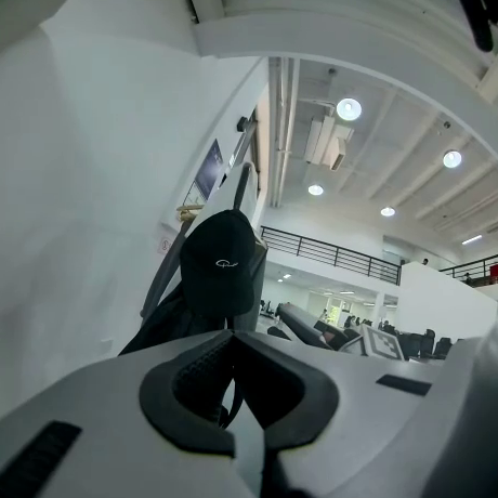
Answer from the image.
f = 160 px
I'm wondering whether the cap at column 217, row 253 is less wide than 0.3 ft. No.
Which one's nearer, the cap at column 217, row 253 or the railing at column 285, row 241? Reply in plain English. Depth-wise, of the cap at column 217, row 253 and the railing at column 285, row 241, the nearer is the cap.
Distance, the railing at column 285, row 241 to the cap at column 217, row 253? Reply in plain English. Going straight from the railing at column 285, row 241 to the cap at column 217, row 253 covers 21.5 ft.
